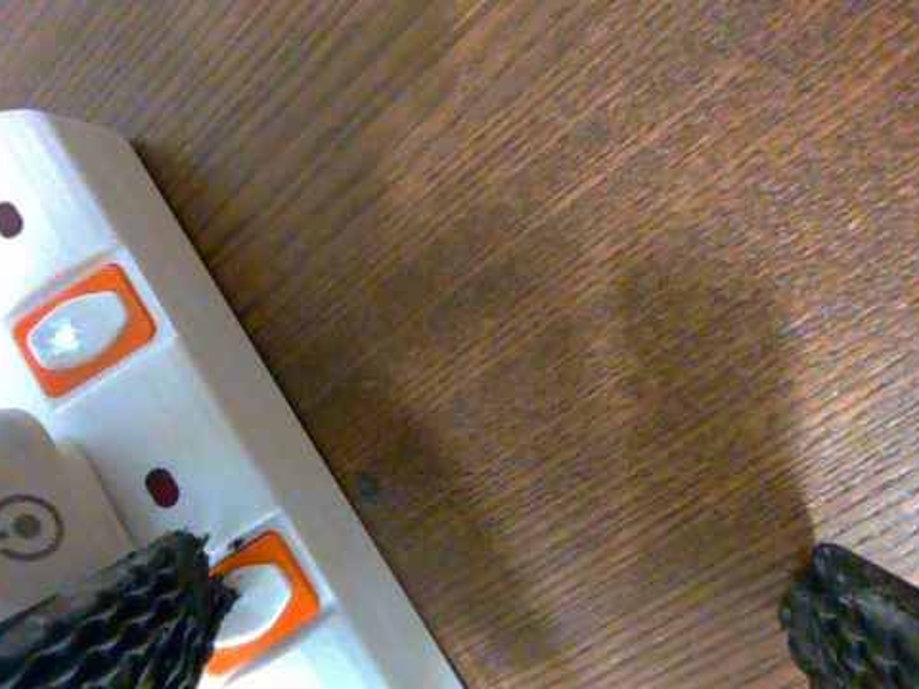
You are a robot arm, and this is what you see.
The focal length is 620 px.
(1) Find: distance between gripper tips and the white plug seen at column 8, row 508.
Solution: Right now, the white plug seen at column 8, row 508 is 7cm from the gripper tips.
